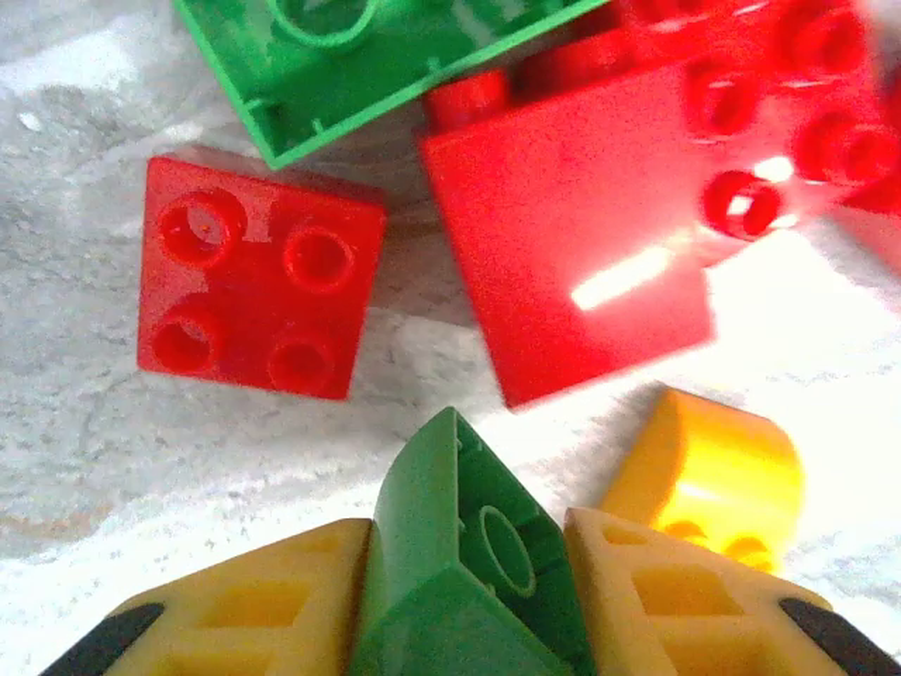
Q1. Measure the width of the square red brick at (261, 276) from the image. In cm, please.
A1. Maybe 3.1 cm.

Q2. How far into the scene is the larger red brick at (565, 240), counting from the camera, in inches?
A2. Maybe 2.7 in.

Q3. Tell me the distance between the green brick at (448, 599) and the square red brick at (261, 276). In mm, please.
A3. Roughly 49 mm in a straight line.

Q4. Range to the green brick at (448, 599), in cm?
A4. I'd estimate 5.8 cm.

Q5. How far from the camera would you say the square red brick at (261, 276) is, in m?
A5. It's roughly 0.077 m from the lens.

